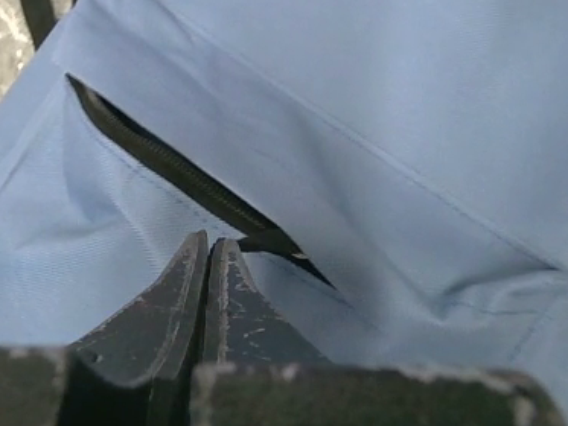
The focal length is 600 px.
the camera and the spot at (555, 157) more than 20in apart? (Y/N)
N
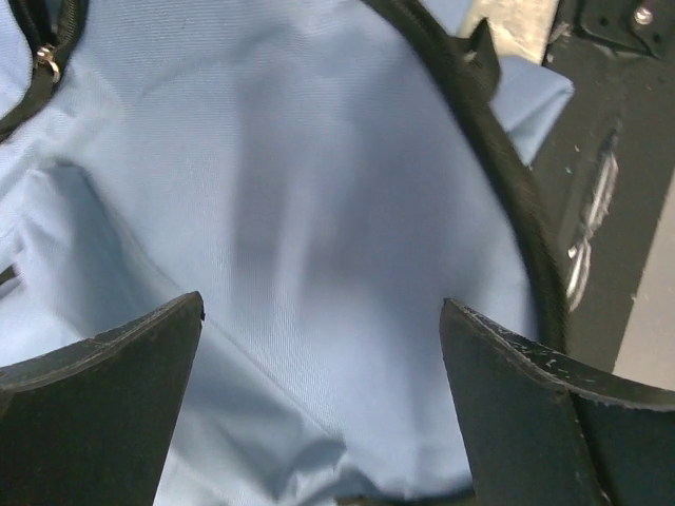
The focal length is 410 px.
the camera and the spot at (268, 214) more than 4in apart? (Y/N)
Y
